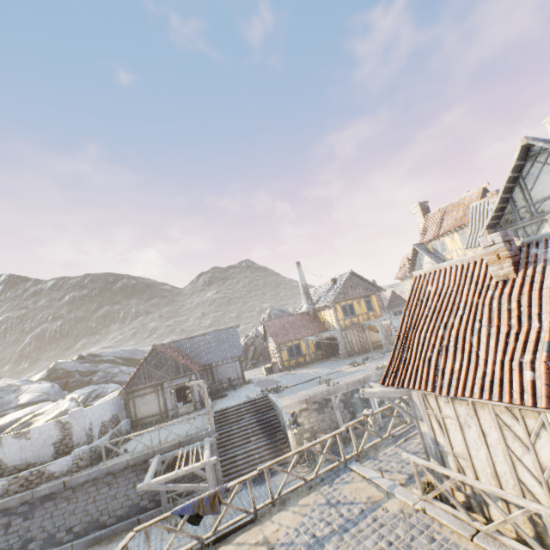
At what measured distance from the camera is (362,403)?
19.5 m

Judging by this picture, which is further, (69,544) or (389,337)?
(389,337)

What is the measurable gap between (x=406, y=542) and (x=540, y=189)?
13.0 meters

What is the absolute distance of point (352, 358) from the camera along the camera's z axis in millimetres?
27844

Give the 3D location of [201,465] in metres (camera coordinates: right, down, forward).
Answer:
(-3.59, 9.30, 13.43)

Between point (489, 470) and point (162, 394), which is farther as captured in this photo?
point (162, 394)

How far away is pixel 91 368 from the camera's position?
35.4m

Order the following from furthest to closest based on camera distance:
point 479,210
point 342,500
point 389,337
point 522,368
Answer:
point 389,337
point 479,210
point 342,500
point 522,368

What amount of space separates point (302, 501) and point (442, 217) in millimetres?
29026

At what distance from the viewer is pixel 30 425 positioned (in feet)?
65.5

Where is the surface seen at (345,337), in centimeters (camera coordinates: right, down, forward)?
(753, 670, 2958)

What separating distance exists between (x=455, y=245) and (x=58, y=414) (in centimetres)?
3636

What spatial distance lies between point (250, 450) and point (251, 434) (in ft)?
3.57

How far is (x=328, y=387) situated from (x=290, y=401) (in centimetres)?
322

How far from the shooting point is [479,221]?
17.8m

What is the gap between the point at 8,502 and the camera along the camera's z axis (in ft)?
46.3

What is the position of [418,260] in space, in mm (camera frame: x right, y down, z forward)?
(16325, -1618, 31375)

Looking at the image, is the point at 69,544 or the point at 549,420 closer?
the point at 549,420

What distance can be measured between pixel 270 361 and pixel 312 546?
3216cm

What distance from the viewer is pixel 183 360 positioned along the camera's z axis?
2277 cm

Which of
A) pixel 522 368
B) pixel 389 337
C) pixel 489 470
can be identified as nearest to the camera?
pixel 522 368

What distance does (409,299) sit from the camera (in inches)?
376

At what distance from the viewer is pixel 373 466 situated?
9398 mm
